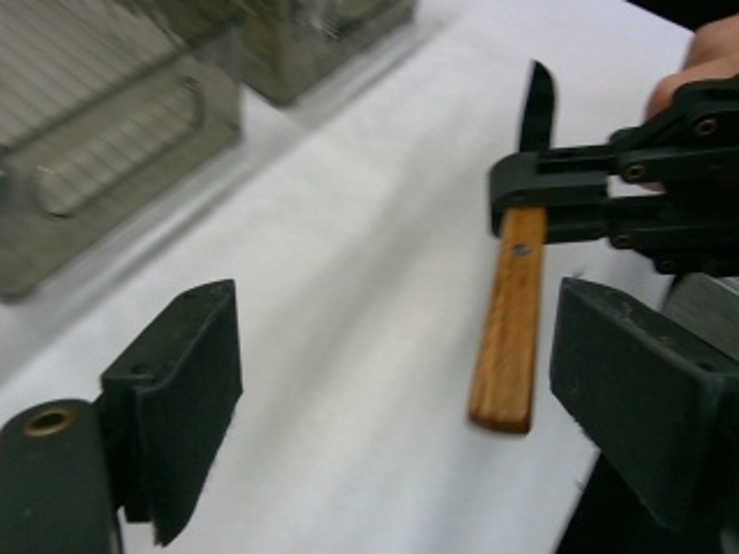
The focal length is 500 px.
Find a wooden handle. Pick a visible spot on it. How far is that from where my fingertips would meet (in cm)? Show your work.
Where the fingertips would meet: at (400, 310), depth ≈ 11.4 cm
Wooden handle: at (502, 391), depth ≈ 13.4 cm
Forward = object depth − fingertip depth = 13.4 − 11.4 = 2.0 cm
Right of the fingertips ≈ 2.9 cm
Down from the fingertips ≈ 2.3 cm
Straight-line distance = √(forward² + right² + down²) = √(2.0² + 2.9² + 2.3²) = 4.2 cm
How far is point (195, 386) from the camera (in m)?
0.078
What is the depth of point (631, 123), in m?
0.348
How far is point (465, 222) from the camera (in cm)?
28.2
